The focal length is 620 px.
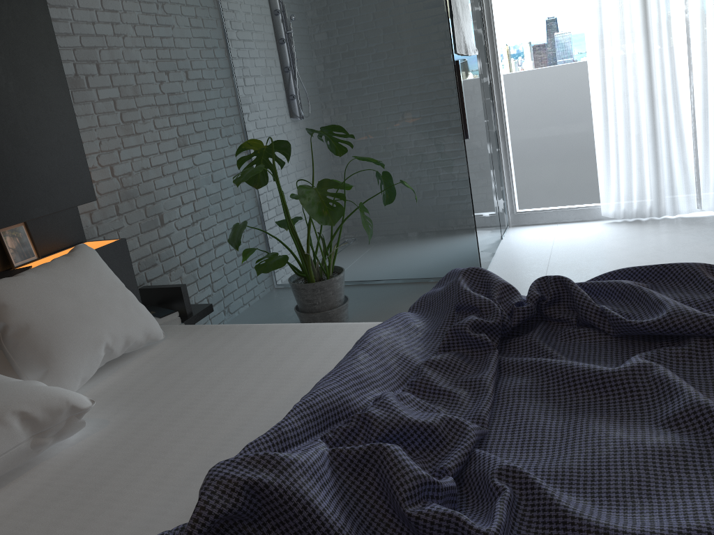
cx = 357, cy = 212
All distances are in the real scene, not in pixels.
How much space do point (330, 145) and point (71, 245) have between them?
1415mm

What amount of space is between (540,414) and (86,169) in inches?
79.4

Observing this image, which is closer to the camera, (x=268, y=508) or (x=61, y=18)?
(x=268, y=508)

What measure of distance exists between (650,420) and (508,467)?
0.30 metres

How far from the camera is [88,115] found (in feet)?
9.08

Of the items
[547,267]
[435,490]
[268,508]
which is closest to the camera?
[268,508]

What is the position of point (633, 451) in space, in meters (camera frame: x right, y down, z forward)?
(0.46, 0.40, 1.03)

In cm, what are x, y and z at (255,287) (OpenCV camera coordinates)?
(-65, 48, 393)

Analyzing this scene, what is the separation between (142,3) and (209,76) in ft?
1.99

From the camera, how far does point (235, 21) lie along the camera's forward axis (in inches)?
149

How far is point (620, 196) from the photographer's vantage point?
431 cm

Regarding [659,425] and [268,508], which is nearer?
[268,508]

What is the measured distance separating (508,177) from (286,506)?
13.1 feet

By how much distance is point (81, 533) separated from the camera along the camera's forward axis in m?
1.21

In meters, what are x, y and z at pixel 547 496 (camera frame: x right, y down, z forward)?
(0.29, 0.43, 0.94)

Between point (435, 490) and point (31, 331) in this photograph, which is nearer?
point (435, 490)

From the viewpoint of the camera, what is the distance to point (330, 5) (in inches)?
140

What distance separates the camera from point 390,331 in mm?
1567

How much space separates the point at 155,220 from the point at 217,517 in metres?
2.45

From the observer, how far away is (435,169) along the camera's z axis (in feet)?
11.7

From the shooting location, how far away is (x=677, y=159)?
4.13m

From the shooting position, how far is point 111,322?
2.00m

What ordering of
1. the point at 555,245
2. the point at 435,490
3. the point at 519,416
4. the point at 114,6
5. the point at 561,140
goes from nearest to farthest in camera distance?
the point at 435,490
the point at 519,416
the point at 114,6
the point at 555,245
the point at 561,140
